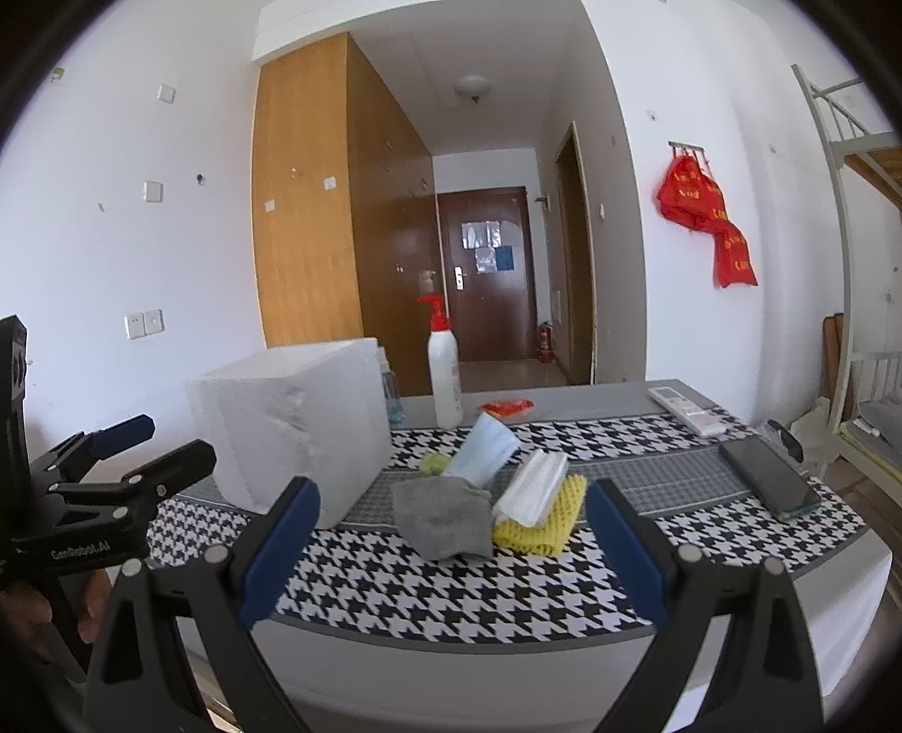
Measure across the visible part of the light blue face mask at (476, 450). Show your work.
Actual size ≈ 4.5 cm
Opposite edges: (463, 442), (502, 466)
Size in pixels = √((502 - 463)² + (466 - 442)²) = 46 px
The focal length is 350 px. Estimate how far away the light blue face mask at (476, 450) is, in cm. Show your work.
Depth = focal length · actual size / size in pixels = 350 · 4.5 / 46 = 34.2 cm
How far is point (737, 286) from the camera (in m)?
1.139
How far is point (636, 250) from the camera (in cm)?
127.2
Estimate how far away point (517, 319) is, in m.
3.901
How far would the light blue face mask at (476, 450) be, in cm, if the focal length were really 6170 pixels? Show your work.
Depth = focal length · actual size / size in pixels = 6170 · 4.5 / 46 = 603.6 cm
